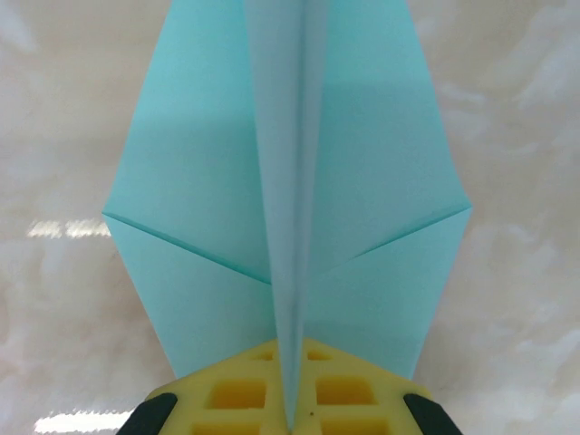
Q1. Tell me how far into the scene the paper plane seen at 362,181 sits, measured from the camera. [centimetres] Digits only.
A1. 9.6

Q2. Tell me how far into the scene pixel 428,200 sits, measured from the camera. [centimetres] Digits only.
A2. 9.7

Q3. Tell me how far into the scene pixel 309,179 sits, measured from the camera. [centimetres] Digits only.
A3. 9.5

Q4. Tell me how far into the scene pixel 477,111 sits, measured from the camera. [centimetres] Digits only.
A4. 9.7

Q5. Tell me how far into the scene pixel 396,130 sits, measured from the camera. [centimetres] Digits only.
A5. 9.6

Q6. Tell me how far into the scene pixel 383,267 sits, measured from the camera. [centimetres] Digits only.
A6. 9.7

